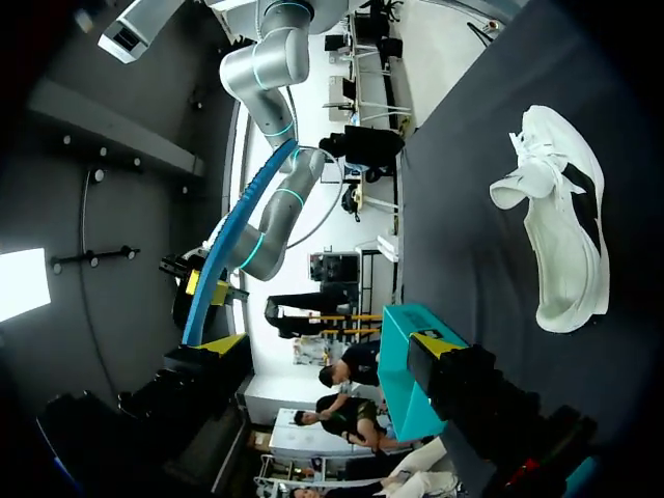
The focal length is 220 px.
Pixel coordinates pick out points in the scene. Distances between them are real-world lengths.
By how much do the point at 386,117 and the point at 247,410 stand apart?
5.50m

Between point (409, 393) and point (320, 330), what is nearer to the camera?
point (409, 393)

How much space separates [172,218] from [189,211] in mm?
353

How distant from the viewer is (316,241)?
3.27 m

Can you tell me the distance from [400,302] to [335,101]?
3358 millimetres

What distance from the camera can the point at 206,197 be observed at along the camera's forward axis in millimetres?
2871

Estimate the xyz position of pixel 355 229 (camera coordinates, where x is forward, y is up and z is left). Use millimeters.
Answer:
(3247, 365, -374)

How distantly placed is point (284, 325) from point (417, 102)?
10.562 feet

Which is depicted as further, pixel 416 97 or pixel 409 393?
pixel 416 97

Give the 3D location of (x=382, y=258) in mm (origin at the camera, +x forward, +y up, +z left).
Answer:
(3315, -70, -801)

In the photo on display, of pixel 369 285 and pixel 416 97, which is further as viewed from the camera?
pixel 369 285

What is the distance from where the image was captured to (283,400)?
2.86 metres

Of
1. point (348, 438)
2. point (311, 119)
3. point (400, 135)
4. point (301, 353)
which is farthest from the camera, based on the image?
point (301, 353)

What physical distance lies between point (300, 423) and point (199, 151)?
4021mm

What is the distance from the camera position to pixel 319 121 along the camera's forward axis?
3.10 m

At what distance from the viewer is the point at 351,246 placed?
3.27 meters

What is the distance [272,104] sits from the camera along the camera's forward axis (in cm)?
39.5

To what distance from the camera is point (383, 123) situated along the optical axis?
3001 mm

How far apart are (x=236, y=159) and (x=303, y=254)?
5.880 feet

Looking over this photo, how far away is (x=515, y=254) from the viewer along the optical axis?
28.3 centimetres

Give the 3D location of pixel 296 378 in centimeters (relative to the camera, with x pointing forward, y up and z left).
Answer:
(349.5, -224.6, 61.8)

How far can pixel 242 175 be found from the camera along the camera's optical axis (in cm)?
319.2

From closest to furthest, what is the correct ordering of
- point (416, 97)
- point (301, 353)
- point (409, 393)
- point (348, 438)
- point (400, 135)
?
point (409, 393), point (348, 438), point (416, 97), point (400, 135), point (301, 353)
